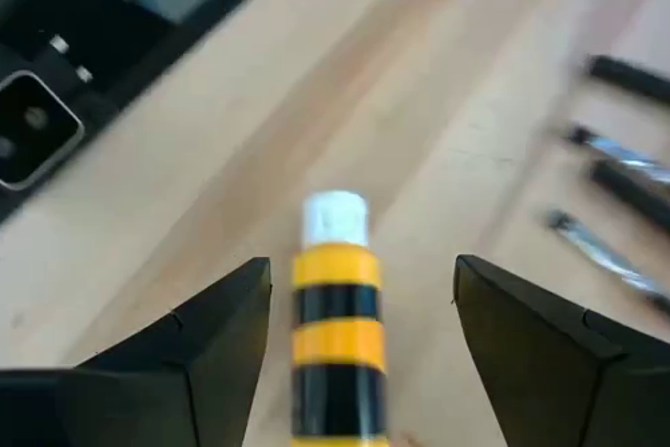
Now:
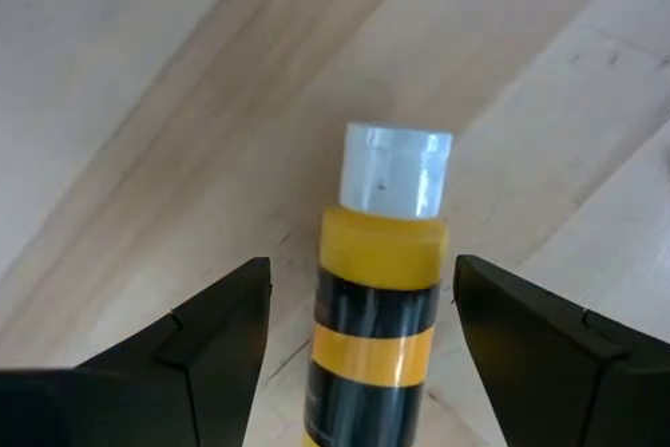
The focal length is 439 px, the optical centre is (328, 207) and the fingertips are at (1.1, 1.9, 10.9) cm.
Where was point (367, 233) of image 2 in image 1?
[322, 254]
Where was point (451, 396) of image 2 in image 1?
[423, 439]
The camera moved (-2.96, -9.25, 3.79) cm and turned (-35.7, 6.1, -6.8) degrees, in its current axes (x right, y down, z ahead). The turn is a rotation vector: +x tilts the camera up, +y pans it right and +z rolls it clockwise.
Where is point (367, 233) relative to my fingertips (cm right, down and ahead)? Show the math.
In image 1: (322, 254)
Lens distortion: small
Without the rotation = (322, 254) rotated by (35.7, -6.1, 6.8) degrees = (281, -47)
Disparity in y = -47 - 233 = -280 px
Pixels from centre = -47 - 207 = -254 px
Depth = (focal length · move down - pixels from centre · move ahead) / disparity = (439 · (-9.25) - (-254) · 3.79) / (-280) = (-4060.75 - (-962.66)) / (-280) = -3098.09 / (-280) = 11.1 cm
Right of the camera = (x - centre x) · depth / focal length = (367 - 328) · 11.1 / 439 = 1.0 cm
Down from the camera = (y - centre y) · depth / focal length = (233 - 207) · 11.1 / 439 = 0.7 cm
From the fingertips = (right, down, depth) - fingertips = (1.0, 0.7, 11.1) - (1.1, 1.9, 10.9) = (-0.1, -1.2, 0.2) cm
Would closing now pinch that exact spot? maybe
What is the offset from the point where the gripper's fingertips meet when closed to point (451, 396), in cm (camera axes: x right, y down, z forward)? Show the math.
In image 1: (423, 439)
Lens distortion: small
Without the rotation = (423, 439) rotated by (35.7, -6.1, 6.8) degrees = (357, 151)
Disparity in y = 151 - 396 = -245 px
Pixels from centre = 151 - 207 = -56 px
Depth = (focal length · move down - pixels from centre · move ahead) / disparity = (439 · (-9.25) - (-56) · 3.79) / (-245) = (-4060.75 - (-212.24)) / (-245) = -3848.51 / (-245) = 15.7 cm
Right of the camera = (x - centre x) · depth / focal length = (451 - 328) · 15.7 / 439 = 4.4 cm
Down from the camera = (y - centre y) · depth / focal length = (396 - 207) · 15.7 / 439 = 6.8 cm
From the fingertips = (right, down, depth) - fingertips = (4.4, 6.8, 15.7) - (1.1, 1.9, 10.9) = (3.3, 4.9, 4.8) cm
Would closing now pinch that exact spot? no
